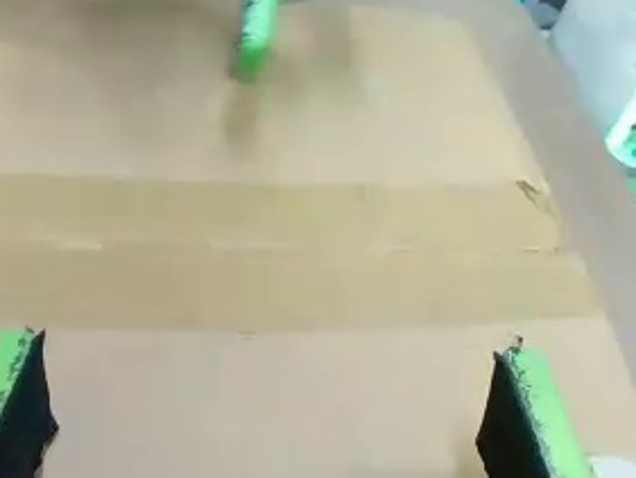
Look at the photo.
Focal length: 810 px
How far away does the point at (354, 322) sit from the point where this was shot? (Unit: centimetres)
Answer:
about 17.7 cm
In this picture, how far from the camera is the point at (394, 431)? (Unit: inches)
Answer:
about 6.2 in
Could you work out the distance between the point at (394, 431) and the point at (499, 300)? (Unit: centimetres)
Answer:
about 4.6 cm
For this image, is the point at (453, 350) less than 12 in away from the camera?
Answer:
yes
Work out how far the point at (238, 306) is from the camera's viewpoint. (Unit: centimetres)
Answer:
about 17.6 cm
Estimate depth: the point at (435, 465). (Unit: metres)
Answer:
about 0.153 m
